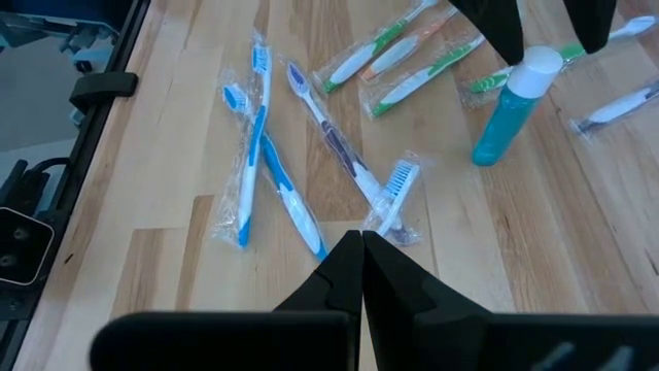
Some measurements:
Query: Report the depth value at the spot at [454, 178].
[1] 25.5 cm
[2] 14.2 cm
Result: [1] 25.5 cm
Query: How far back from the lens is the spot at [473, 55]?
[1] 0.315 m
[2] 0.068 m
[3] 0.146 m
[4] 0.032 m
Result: [1] 0.315 m
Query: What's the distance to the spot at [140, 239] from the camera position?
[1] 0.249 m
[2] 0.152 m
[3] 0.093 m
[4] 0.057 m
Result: [1] 0.249 m
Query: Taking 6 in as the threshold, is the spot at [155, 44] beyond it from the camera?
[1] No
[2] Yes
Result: [2] Yes
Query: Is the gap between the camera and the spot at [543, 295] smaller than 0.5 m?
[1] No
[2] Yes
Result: [2] Yes
